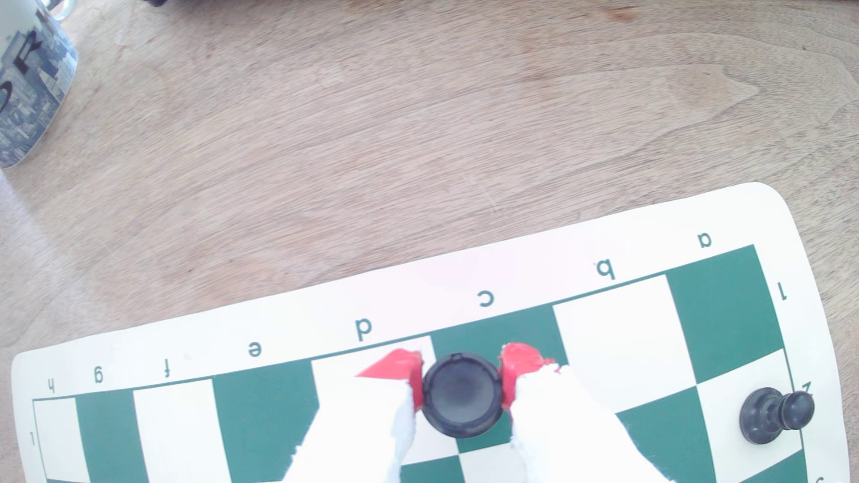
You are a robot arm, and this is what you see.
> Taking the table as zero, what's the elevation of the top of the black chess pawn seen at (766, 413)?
1.2 in
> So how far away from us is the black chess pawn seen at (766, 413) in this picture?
5.3 in
